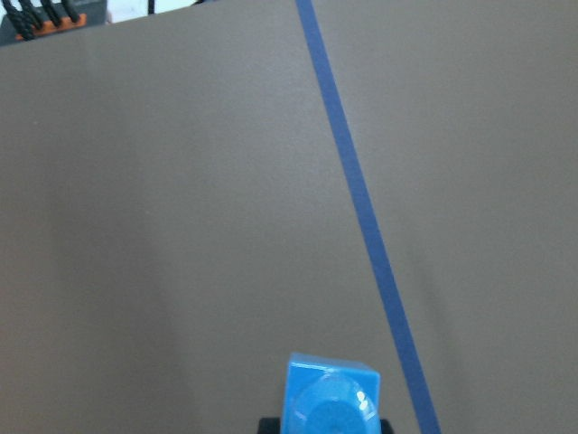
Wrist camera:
Prompt: Under 0.1 meters from the camera, point (404, 65)?
Response: No

Prompt: Of point (340, 372) and point (88, 291), which sits deeper in the scene? Use a full sentence.
Response: Depth comparison of point (340, 372) and point (88, 291): the farther is point (88, 291).

Prompt: Estimate how far from the lens point (459, 138) is. (Unit: m) Use a full sentence.
Response: The image puts point (459, 138) at a depth of 0.255 meters.

Prompt: How distant is point (549, 107) from point (404, 65) (m)? Use a full sentence.
Response: The distance separating point (404, 65) and point (549, 107) is roughly 0.094 meters.

